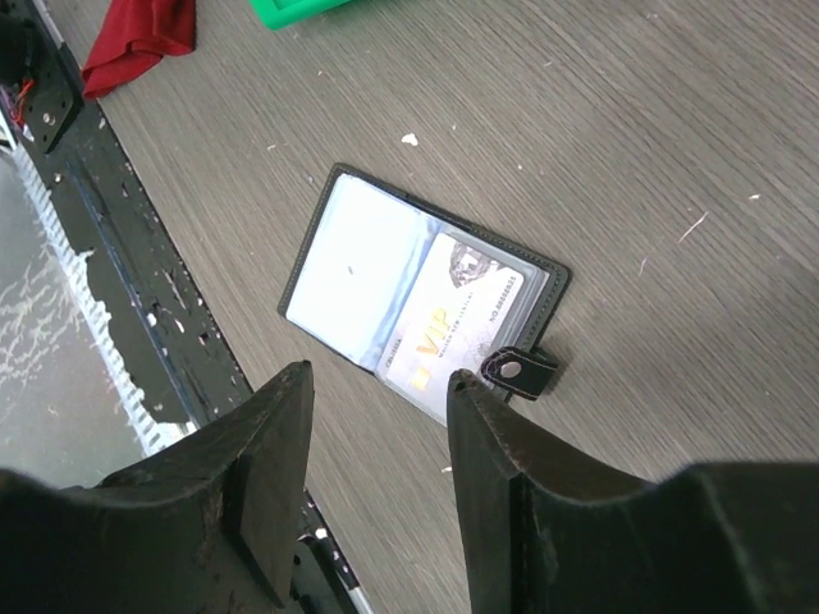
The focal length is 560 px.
would 6cm of forward travel leave the gripper short of the card holder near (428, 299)
a) Yes
b) No
-> a
